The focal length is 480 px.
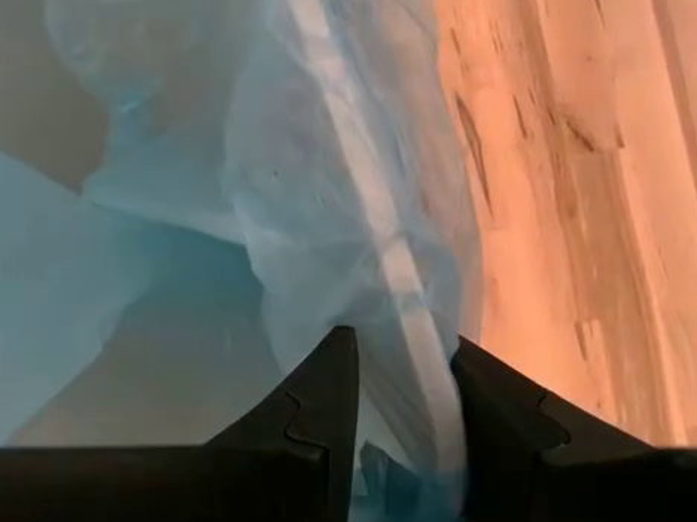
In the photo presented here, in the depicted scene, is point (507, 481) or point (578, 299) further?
point (578, 299)

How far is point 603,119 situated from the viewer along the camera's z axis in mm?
364

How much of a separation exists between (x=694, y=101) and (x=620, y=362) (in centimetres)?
20.8

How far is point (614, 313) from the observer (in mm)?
342

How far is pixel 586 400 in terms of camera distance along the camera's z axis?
335 mm

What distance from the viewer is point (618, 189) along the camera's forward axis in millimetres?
355

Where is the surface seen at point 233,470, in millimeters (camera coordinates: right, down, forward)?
(-8, 15, 35)

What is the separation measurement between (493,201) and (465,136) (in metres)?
0.056

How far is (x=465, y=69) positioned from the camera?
1.250ft

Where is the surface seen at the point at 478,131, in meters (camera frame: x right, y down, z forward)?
(0.101, -0.101, 0.373)

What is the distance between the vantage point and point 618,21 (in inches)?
14.70

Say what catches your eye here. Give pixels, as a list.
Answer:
- translucent pale blue bag (149,277)

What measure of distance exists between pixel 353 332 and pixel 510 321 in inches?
10.91

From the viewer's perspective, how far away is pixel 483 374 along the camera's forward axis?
8.1 centimetres

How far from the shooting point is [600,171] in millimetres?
358

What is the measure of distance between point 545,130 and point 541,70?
0.049 m

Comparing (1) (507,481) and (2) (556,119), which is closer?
(1) (507,481)

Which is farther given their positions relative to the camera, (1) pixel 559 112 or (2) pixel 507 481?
(1) pixel 559 112
